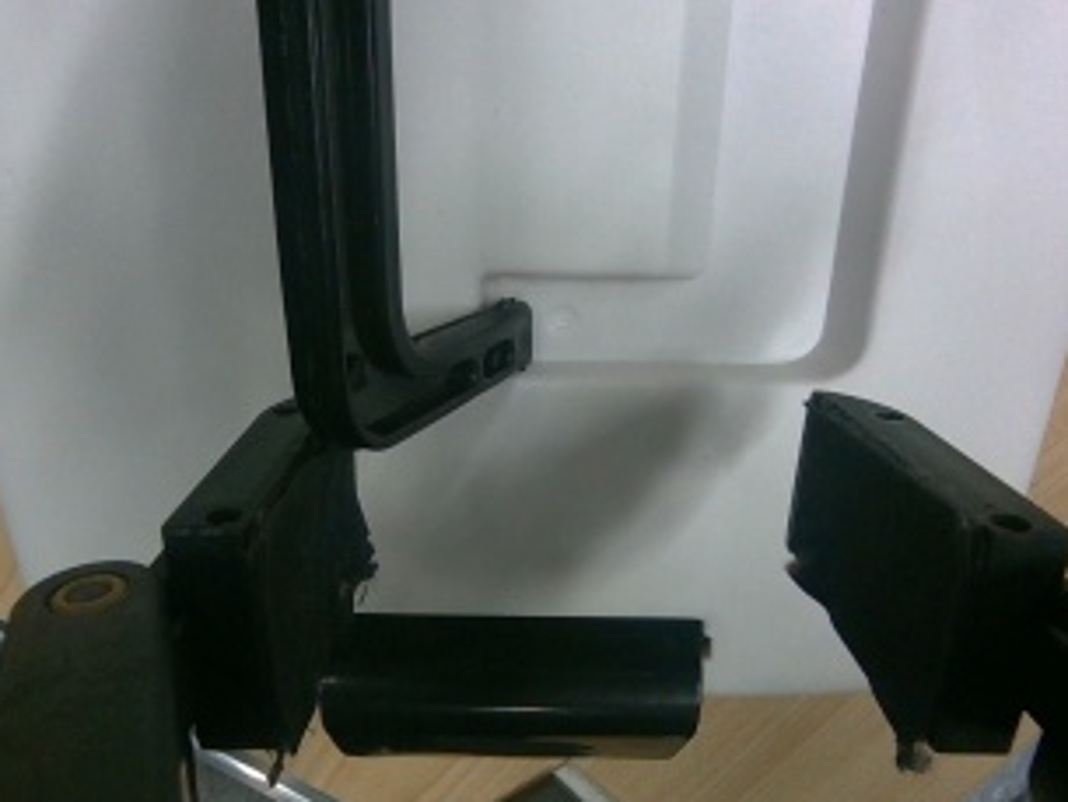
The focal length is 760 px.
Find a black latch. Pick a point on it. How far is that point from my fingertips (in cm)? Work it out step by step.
Where the fingertips would meet: at (572, 471), depth ≈ 11.4 cm
Black latch: at (516, 684), depth ≈ 13.4 cm
Ahead = object depth - fingertip depth = 13.4 - 11.4 = 2.0 cm
Right of the fingertips ≈ -0.8 cm
Down from the fingertips ≈ 3.9 cm
Total distance = sqrt(ahead^2 + right^2 + down^2) = sqrt(2.0^2 + (-0.8)^2 + 3.9^2) = 4.5 cm
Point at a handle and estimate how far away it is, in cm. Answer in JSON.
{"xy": [341, 225], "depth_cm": 6.8}
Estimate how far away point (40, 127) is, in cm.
11.0
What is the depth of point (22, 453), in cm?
12.8
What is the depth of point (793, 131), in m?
0.112
